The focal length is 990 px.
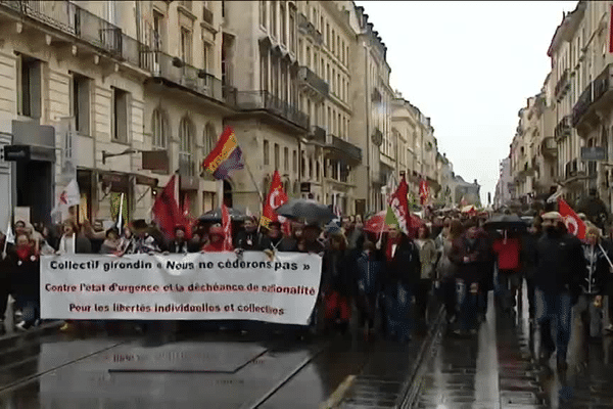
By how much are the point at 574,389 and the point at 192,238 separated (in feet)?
26.9

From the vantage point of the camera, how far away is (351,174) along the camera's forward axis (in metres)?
76.1

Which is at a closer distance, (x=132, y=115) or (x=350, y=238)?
(x=350, y=238)

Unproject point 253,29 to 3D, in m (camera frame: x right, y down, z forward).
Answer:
(-2.43, -8.10, 45.94)

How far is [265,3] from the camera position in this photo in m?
47.9

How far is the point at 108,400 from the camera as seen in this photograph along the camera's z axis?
941 centimetres

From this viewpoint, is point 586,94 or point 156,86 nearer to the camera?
point 156,86

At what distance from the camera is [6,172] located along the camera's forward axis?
80.1ft

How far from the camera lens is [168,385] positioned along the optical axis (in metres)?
10.2

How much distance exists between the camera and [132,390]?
995 cm

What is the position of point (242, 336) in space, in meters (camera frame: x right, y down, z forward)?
(-0.91, 1.90, 14.23)

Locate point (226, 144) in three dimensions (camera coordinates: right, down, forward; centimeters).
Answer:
(-166, -124, 2056)

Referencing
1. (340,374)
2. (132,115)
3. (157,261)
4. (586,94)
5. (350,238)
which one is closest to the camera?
(340,374)

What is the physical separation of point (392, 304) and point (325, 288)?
40.6 inches

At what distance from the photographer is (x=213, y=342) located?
13.7 metres

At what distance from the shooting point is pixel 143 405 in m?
9.15

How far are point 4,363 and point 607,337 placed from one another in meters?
8.17

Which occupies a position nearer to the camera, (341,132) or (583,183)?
(583,183)

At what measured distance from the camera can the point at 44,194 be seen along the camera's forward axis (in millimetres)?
26594

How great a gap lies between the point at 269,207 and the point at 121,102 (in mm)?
14512

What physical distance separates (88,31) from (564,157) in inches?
1774

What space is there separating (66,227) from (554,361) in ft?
27.6

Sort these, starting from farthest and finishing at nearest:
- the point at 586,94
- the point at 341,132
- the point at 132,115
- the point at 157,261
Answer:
the point at 341,132 > the point at 586,94 > the point at 132,115 > the point at 157,261
